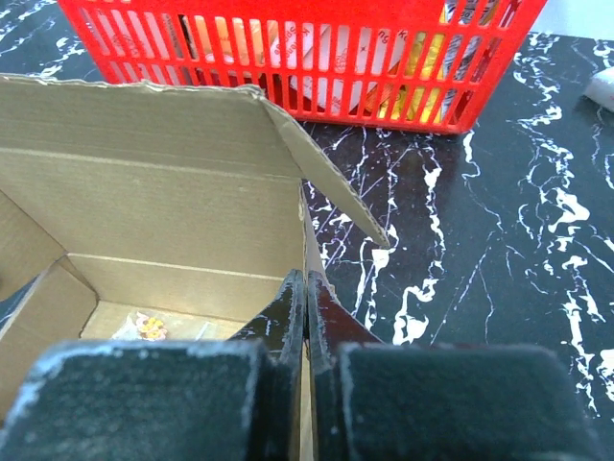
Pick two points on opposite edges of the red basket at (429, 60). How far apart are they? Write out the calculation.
Physical size ≈ 37.6 cm
Edges: (99, 66), (506, 66)
Apparent size = 506 - 99 = 407 px
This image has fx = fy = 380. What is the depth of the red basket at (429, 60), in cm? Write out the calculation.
Distance = focal length · physical size / apparent size = 380 · 37.6 / 407 = 35.1 cm
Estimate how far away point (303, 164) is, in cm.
12.6
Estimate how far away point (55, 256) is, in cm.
21.6
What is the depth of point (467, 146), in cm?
38.4
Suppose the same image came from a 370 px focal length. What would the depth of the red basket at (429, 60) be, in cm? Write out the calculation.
Distance = focal length · physical size / apparent size = 370 · 37.6 / 407 = 34.2 cm
